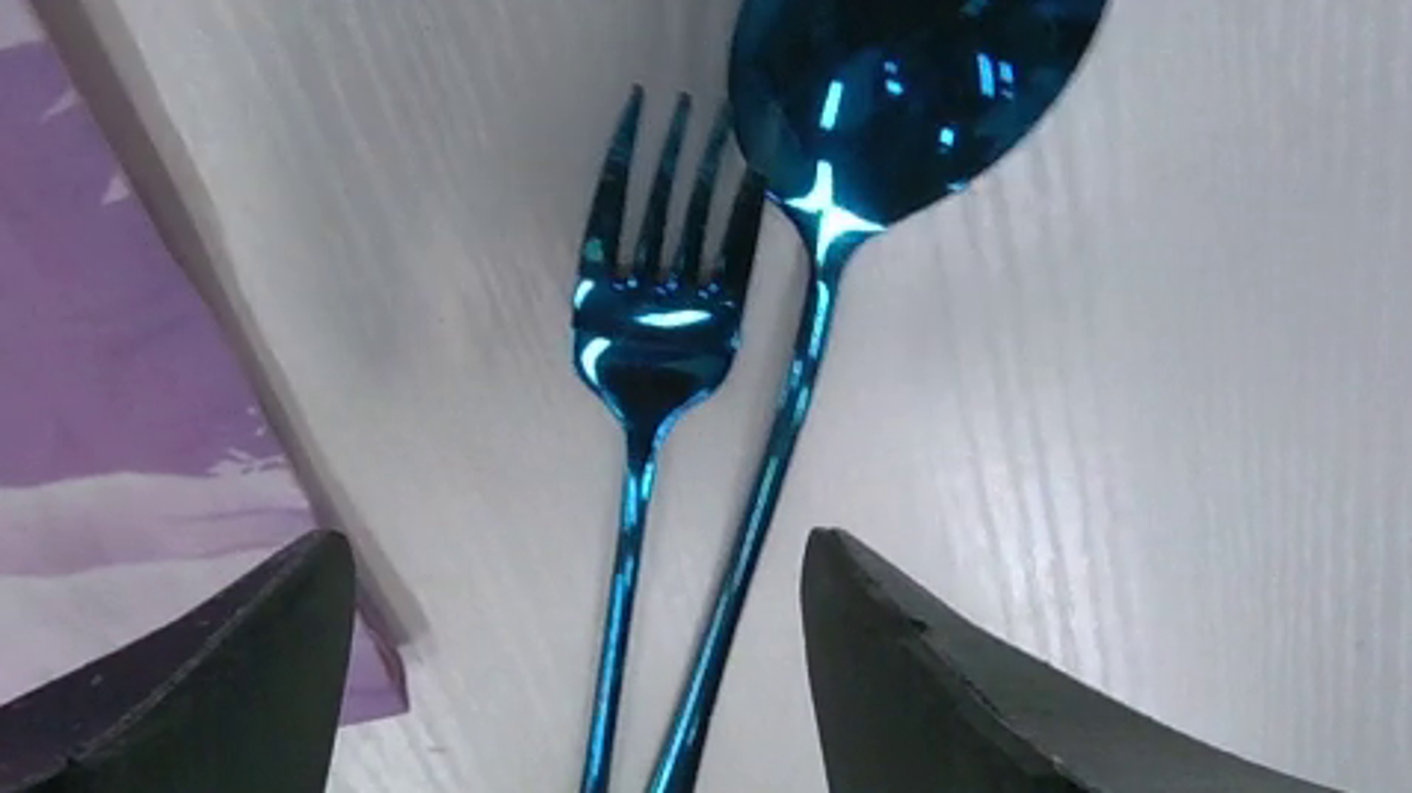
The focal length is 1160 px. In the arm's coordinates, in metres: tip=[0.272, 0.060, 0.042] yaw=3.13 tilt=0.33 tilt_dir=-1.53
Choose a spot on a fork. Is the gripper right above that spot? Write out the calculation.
Fork: at (652, 332)
Spot straight below the gripper: (580, 428)
Error right in the picture ~ 0.010 m
Error up in the picture ~ 0.018 m
Picture right, in the arm's axes = (cos(yaw), sin(yaw)) = (cos(3.13), sin(3.13)) = (-1.000, 0.012)
Picture up, in the arm's axes = (-sin(yaw), cos(yaw)) = (-0.012, -1.000)
Move = error right * picture right + error up * picture up = 0.010 * (-1.000, 0.012) + 0.018 * (-0.012, -1.000) = (-0.010, -0.018) m
Target = tip + move = (0.272, 0.060) + (-0.010, -0.018) = (0.262, 0.042) m
Distance to move = sqrt((-0.010)**2 + (-0.018)**2) = 0.021 m
Lined up (within 0.02 m)? 0.021 >= 0.02, so no
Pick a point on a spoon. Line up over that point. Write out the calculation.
Spoon: at (922, 13)
Spot straight below the gripper: (580, 428)
Error right in the picture ~ 0.035 m
Error up in the picture ~ 0.067 m
Picture right, in the arm's axes = (cos(yaw), sin(yaw)) = (cos(3.13), sin(3.13)) = (-1.000, 0.012)
Picture up, in the arm's axes = (-sin(yaw), cos(yaw)) = (-0.012, -1.000)
Move = error right * picture right + error up * picture up = 0.035 * (-1.000, 0.012) + 0.067 * (-0.012, -1.000) = (-0.036, -0.067) m
Target = tip + move = (0.272, 0.060) + (-0.036, -0.067) = (0.236, -0.007) m
Distance to move = sqrt((-0.036)**2 + (-0.067)**2) = 0.076 m
Already lined up (within 0.02 m)? 0.076 >= 0.02, so no
